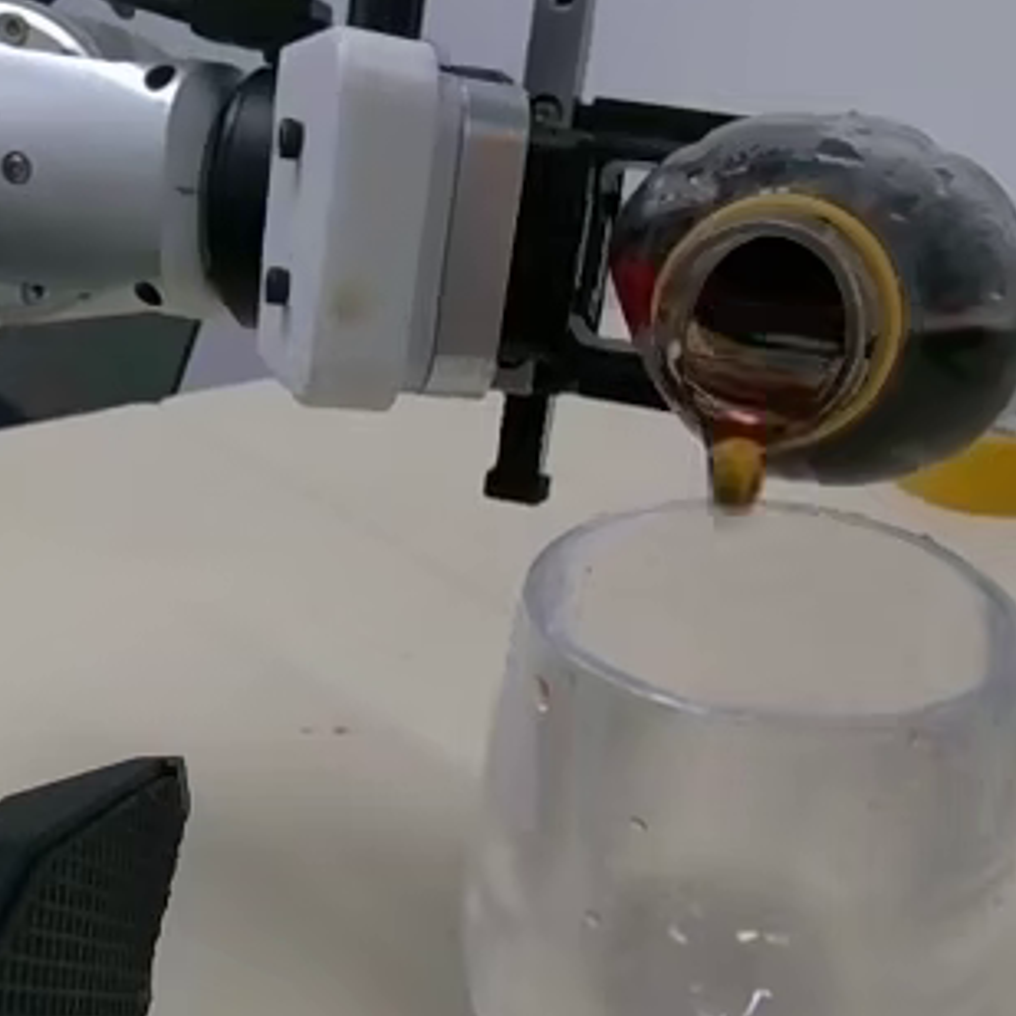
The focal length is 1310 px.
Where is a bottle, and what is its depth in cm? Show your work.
Position in the image: (843, 297)
Endpoints: (661, 393), (1003, 192)
Span in the image = √((1003 - 661)² + (393 - 192)²) = 397 px
Real span ≈ 5.2 cm
Depth = focal length × real span / span in the image = 1310 × 5.2 / 397 = 17.2 cm
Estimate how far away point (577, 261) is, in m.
0.217
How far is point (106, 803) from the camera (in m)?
0.088
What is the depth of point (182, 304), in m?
0.255
